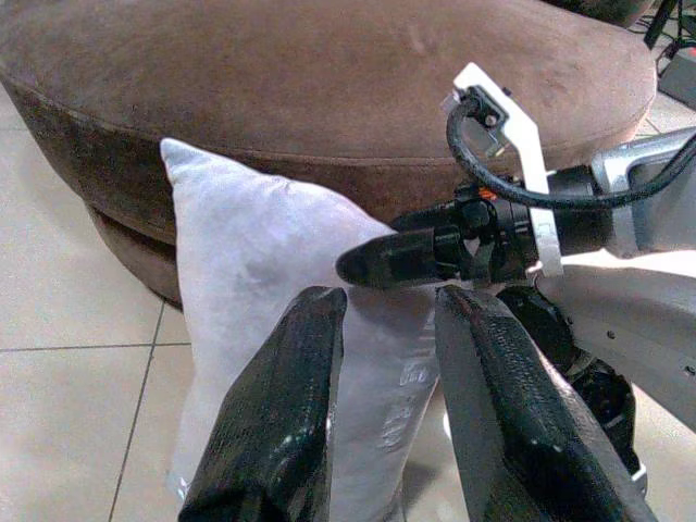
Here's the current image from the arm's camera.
- I'd like the distance from the camera to the spot at <223, 215>. Use centimeters. Tell me briefly.
- Approximately 31.5 cm.
- I'd like the distance from the camera to the spot at <227, 363>. Use centimeters. Tell me briefly.
- Approximately 33.9 cm.
- I'd like the distance from the camera to the spot at <411, 356>. Use centimeters. Tell me briefly.
- Approximately 30.7 cm.
- I'd like the distance from the camera to the spot at <456, 148>. Use centimeters. Tell me briefly.
- Approximately 17.4 cm.
- I'd like the distance from the camera to the spot at <493, 119>. Use centimeters. Tell me briefly.
- Approximately 20.6 cm.
